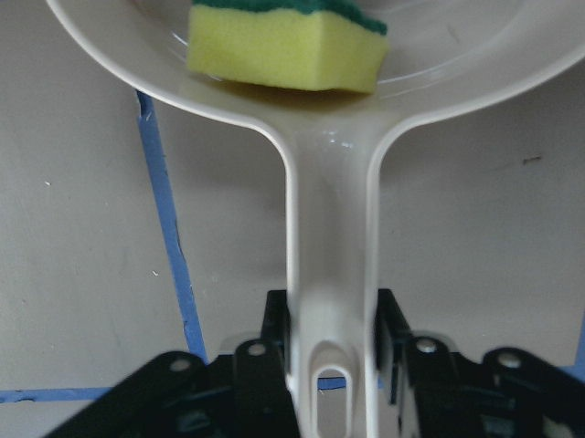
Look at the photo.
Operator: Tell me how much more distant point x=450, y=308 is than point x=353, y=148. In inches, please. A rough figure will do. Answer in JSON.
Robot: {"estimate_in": 4}
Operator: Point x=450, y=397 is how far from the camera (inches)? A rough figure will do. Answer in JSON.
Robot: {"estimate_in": 3}
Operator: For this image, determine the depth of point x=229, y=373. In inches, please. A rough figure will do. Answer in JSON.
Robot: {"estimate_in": 4}
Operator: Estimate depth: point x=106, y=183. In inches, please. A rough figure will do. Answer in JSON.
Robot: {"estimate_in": 9}
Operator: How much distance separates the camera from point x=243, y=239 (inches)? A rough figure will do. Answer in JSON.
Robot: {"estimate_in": 10}
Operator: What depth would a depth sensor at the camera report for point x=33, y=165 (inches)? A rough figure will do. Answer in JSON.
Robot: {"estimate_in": 9}
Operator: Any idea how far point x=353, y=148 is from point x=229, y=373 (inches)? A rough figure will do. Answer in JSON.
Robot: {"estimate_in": 3}
